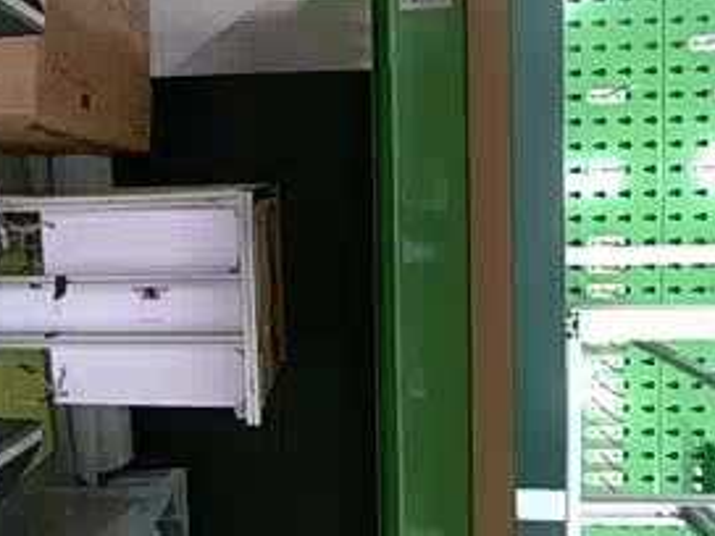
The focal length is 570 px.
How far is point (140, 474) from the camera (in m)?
1.231
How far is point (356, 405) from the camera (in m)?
1.246
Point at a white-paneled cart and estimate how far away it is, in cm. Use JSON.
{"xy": [124, 279], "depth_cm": 88.0}
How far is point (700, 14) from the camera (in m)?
1.129
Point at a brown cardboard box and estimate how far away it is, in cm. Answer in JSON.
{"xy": [46, 93], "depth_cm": 74.8}
